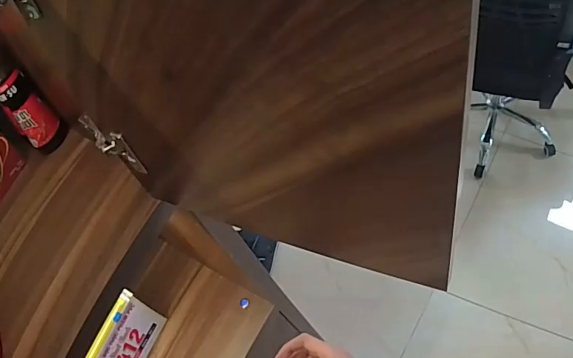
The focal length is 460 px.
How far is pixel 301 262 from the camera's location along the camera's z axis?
5.757ft

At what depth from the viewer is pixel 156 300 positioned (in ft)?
3.12

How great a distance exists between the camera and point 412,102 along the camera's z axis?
208 mm

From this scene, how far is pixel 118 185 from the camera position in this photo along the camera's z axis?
0.58 m

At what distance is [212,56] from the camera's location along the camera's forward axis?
0.812ft

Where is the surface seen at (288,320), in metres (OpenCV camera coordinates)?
(-0.004, 0.302, 0.953)

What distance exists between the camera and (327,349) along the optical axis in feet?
1.67

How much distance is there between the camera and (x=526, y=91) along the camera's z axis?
1.28m

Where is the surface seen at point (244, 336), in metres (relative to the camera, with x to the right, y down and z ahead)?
(-0.097, 0.309, 0.875)

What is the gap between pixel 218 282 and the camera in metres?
0.96

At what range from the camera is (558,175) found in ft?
5.61
